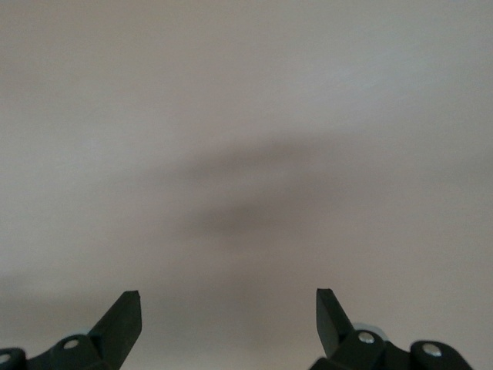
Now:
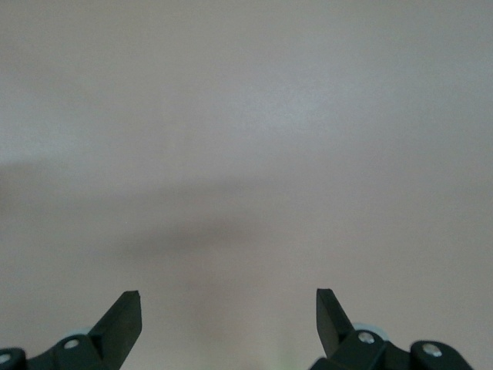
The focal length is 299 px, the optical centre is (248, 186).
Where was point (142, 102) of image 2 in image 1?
[156, 116]
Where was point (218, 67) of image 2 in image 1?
[263, 42]
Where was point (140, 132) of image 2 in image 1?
[159, 160]
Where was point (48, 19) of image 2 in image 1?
[20, 14]
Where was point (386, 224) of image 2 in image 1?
out of view
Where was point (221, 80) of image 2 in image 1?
[270, 63]
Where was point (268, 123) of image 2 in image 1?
[356, 125]
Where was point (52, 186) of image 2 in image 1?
[64, 240]
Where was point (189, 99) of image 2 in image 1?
[223, 101]
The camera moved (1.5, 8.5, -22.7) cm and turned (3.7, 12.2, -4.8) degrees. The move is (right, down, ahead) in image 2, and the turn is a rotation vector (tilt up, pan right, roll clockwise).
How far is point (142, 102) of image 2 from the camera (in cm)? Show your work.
Same point in image 1: (156, 116)
Lens distortion: small
Without the rotation = (156, 116) rotated by (-3.7, -12.2, 4.8) degrees = (88, 120)
Parallax in x = 88 − 142 = -54 px
Pixels from centre = 88 − 248 = -160 px
Depth = (focal length × move right − pixels from centre × move ahead) / parallax = (299 × 1.5 − (-160) × (-22.7)) / (-54) = (448.5 − 3632) / (-54) = -3183.5 / (-54) = 59.0 cm
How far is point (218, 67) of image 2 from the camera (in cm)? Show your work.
Same point in image 1: (263, 42)
Lens distortion: small
Without the rotation = (263, 42) rotated by (-3.7, -12.2, 4.8) degrees = (210, 63)
Parallax in x = 210 − 218 = -8 px, too small to triangulate
Depth by eye ≈ 58.3 cm
